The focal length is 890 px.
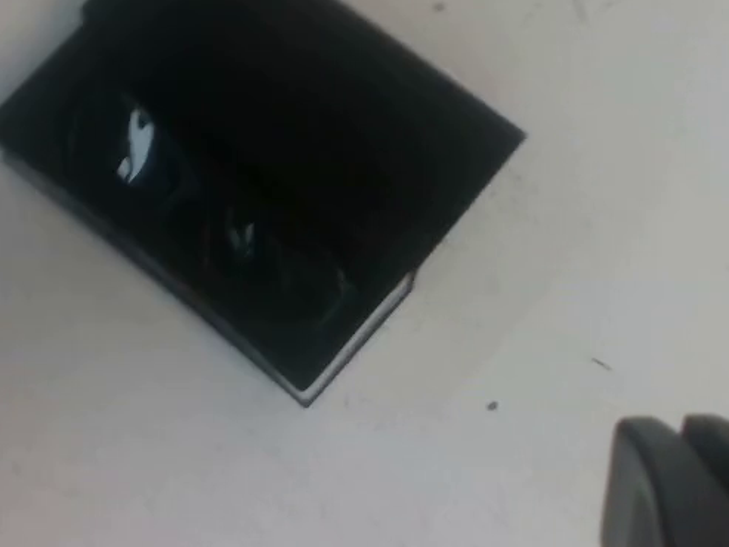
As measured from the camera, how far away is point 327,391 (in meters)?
0.353

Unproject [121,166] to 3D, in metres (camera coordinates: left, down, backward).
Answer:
(0.091, -0.040, -0.338)

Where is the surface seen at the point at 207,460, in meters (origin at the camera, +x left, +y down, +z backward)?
(0.061, 0.073, -0.346)

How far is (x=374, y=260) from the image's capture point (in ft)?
1.064

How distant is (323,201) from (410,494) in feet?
0.383

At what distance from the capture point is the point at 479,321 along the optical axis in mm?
360

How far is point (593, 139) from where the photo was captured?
0.382 m

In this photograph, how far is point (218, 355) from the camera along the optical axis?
358mm

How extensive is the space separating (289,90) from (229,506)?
16.0 centimetres

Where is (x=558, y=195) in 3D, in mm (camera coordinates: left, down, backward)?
(-80, -32, -375)

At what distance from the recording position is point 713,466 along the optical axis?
100 millimetres

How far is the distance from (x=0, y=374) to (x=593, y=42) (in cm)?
28.3

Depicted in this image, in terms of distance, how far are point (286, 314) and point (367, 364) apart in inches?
1.98

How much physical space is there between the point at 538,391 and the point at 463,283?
0.172ft

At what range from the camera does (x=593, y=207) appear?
373 millimetres

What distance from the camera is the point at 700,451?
0.105m

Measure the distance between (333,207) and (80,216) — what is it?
10.4 centimetres

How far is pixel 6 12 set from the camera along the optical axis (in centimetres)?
40.2
